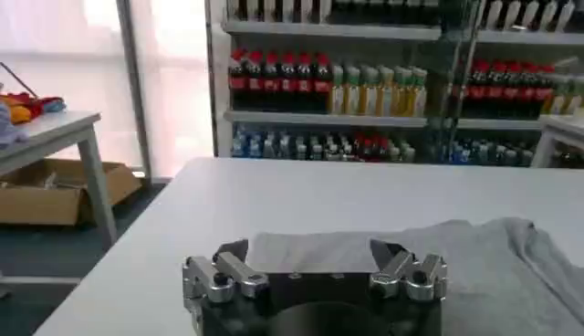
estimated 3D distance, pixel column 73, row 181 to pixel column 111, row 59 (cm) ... 85.4
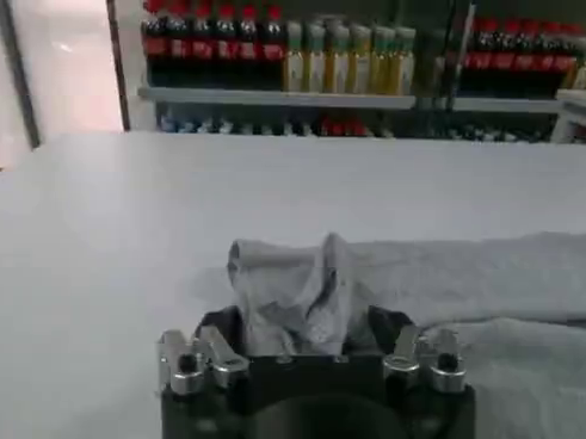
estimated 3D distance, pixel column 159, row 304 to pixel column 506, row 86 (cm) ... 148.5
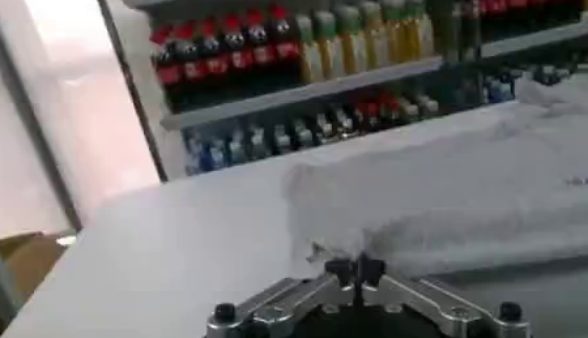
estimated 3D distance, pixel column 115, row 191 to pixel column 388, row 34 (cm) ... 144.2
